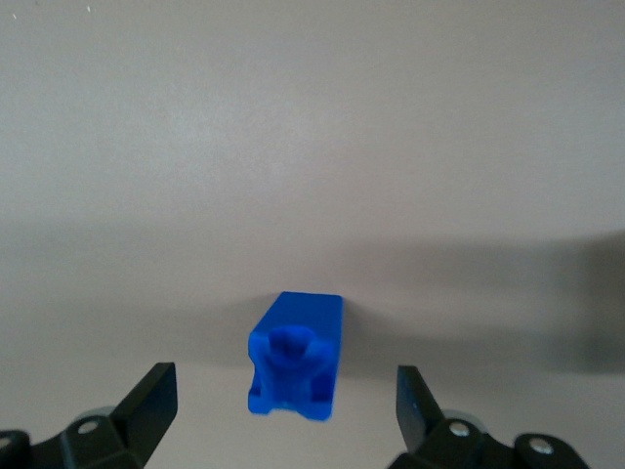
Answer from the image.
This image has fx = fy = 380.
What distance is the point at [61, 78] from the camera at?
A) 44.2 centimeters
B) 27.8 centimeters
B) 27.8 centimeters
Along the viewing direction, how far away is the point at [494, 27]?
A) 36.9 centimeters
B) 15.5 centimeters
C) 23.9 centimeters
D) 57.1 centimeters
C) 23.9 centimeters
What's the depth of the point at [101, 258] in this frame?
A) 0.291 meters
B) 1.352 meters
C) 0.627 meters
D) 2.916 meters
A) 0.291 meters
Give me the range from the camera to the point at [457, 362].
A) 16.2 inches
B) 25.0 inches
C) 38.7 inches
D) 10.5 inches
D) 10.5 inches
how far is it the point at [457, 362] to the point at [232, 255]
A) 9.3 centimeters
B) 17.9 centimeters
B) 17.9 centimeters
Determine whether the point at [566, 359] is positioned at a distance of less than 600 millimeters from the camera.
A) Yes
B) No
A) Yes
